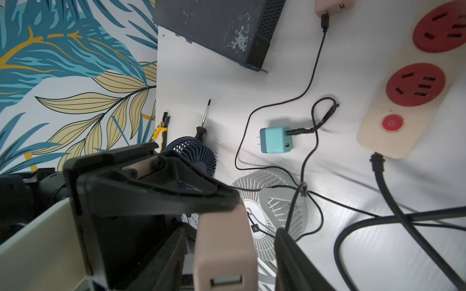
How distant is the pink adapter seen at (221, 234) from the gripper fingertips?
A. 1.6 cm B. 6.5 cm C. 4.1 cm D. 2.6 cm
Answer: D
